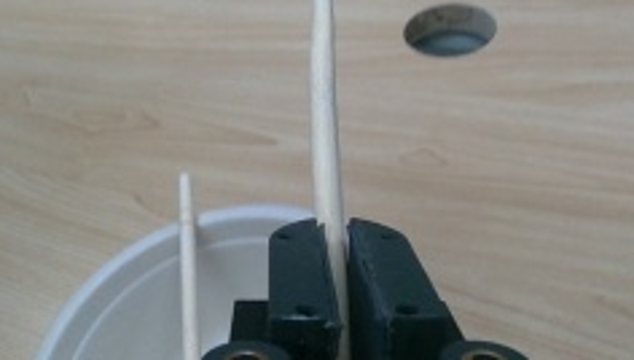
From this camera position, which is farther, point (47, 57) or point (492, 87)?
point (47, 57)

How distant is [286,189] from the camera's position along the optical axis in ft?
0.921

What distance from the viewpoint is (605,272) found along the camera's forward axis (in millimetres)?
226

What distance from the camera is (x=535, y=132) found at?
10.98 inches

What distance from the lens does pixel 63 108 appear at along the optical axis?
35.5cm

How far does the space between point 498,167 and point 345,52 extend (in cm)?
12.1

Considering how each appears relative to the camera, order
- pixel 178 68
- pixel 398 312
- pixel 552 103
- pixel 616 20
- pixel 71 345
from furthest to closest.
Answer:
pixel 178 68 → pixel 616 20 → pixel 552 103 → pixel 71 345 → pixel 398 312

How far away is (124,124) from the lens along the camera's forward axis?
0.334 meters

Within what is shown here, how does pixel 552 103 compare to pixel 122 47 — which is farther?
pixel 122 47

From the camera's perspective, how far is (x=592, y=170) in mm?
259

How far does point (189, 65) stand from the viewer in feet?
1.189

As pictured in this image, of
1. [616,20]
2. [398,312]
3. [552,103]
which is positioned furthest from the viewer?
[616,20]

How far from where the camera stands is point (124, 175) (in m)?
0.305

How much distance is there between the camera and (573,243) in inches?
9.30

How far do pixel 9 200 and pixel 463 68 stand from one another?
25.3 centimetres

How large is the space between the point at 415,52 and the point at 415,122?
0.185 ft

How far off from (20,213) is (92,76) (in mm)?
112

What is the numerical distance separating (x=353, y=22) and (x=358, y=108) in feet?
0.255

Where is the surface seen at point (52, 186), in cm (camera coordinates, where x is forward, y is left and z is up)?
(30.9, 14.4, -0.4)

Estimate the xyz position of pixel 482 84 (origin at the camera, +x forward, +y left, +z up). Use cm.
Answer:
(30.7, -8.4, 4.8)

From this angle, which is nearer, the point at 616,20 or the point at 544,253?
the point at 544,253

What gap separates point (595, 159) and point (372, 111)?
10.6 cm

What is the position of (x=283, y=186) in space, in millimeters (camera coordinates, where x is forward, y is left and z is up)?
(282, 16, -4)
